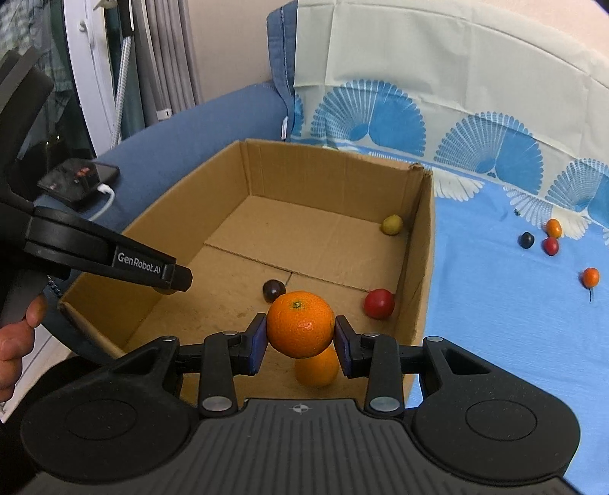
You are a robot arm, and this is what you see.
**Question:** Between the blue patterned cloth seen at x=514, y=324 and the mandarin seen at x=300, y=324, which is nearer the lens?
**Answer:** the mandarin

**Question:** Can you tell how far the spot at x=375, y=309 is from the camera, in centimeters?
**Answer:** 28.3 centimetres

**Question:** depth from camera for the spot at x=424, y=358
Give it in centimeters.
**Answer:** 8.6 centimetres

**Question:** Can you tell how far the spot at x=300, y=110 is from the camera, in centimeters?
**Answer:** 60.7 centimetres

**Question:** Depth reading at the spot at x=279, y=115, in centimeters?
**Answer:** 57.9 centimetres

